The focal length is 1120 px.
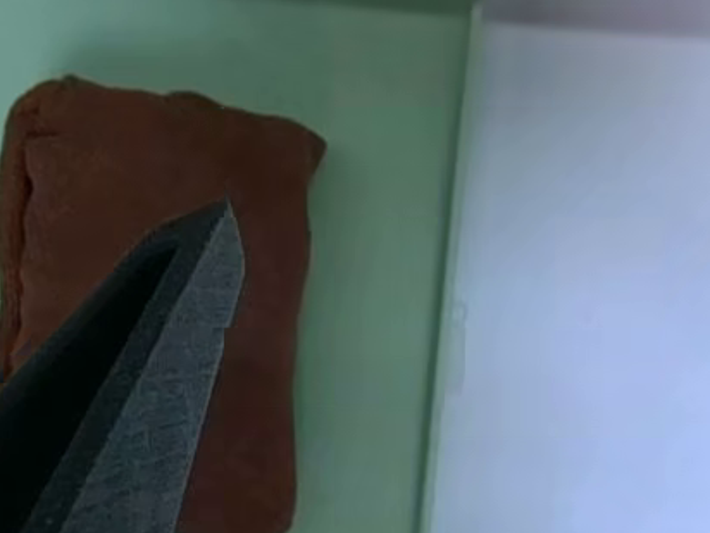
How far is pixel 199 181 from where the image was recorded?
11.99 inches

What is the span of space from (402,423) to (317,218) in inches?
2.74

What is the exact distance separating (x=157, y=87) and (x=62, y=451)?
0.965 feet

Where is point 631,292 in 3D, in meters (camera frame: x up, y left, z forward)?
(-0.008, -0.086, 0.340)

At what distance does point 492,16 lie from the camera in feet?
1.162

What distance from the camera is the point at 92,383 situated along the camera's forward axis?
3.80 inches

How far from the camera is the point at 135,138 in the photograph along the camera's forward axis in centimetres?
30.5

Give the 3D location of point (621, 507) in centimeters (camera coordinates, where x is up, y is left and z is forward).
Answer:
(-7.5, -8.3, 33.6)

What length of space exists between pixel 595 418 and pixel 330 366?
0.278 feet

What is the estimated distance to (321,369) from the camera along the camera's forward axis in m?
0.358

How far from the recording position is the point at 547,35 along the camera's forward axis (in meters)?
0.350

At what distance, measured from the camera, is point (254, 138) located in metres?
0.312

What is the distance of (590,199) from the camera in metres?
0.344

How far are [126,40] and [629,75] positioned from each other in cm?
16.1

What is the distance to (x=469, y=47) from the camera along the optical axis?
0.353m

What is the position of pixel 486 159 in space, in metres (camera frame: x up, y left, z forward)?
(0.034, -0.043, 0.352)
